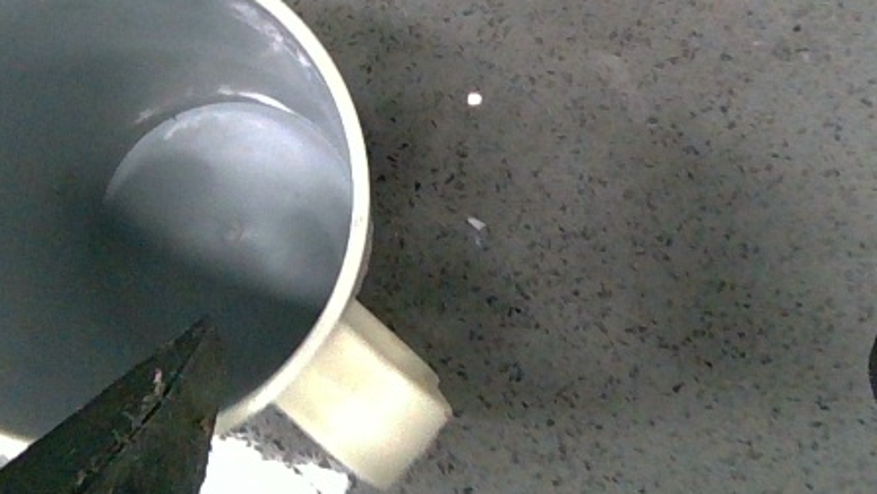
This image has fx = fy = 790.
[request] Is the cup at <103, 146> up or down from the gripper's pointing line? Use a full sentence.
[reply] For pointing at the cup at <103, 146>, the required vertical shift in the tool frame is down.
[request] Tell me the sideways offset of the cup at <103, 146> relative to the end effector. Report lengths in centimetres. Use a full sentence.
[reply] In the left-right direction, the cup at <103, 146> is displaced from the claw by 10.0 centimetres to the left.
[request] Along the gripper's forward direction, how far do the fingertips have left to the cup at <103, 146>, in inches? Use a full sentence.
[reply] The remaining forward travel before the fingers are even with the cup at <103, 146> is 3.8 inches.
